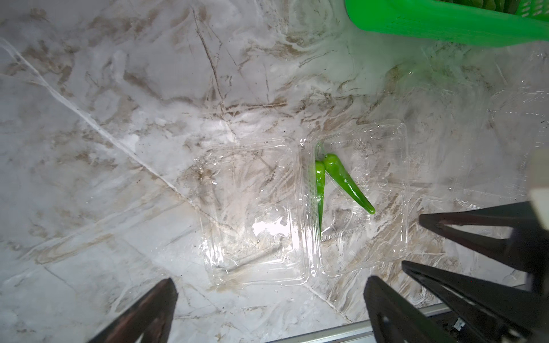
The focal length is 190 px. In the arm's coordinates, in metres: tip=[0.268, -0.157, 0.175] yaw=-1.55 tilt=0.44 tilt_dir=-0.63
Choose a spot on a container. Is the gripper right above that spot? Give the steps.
Container: pixel (254, 197)
Going straight down, the gripper lands at: (237, 203)
Error right in the image ≈ 0.023 m
Error up in the image ≈ 0.006 m
Image right, in the arm's axes = (cos(yaw), sin(yaw)) = (cos(-1.55), sin(-1.55)) = (0.021, -1.000)
Image up, in the arm's axes = (-sin(yaw), cos(yaw)) = (1.000, 0.021)
Move = error right · image right + error up · image up = 0.023 · (0.021, -1.000) + 0.006 · (1.000, 0.021) = (0.006, -0.023) m
Target = tip + move = (0.268, -0.157) + (0.006, -0.023) = (0.274, -0.180) m
Distance to move = √(0.006² + (-0.023)²) = 0.024 m
Lined up (within 0.02 m)? 0.024 ≥ 0.02, so no
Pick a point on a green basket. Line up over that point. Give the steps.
Green basket: pixel (433, 19)
Going straight down, the gripper lands at: (237, 203)
Error right in the image ≈ 0.188 m
Error up in the image ≈ 0.183 m
Image right, in the arm's axes = (cos(yaw), sin(yaw)) = (cos(-1.55), sin(-1.55)) = (0.021, -1.000)
Image up, in the arm's axes = (-sin(yaw), cos(yaw)) = (1.000, 0.021)
Move = error right · image right + error up · image up = 0.188 · (0.021, -1.000) + 0.183 · (1.000, 0.021) = (0.187, -0.184) m
Target = tip + move = (0.268, -0.157) + (0.187, -0.184) = (0.455, -0.341) m
Distance to move = √(0.187² + (-0.184)²) = 0.262 m
Lined up already (within 0.02 m)? 0.262 ≥ 0.02, so no
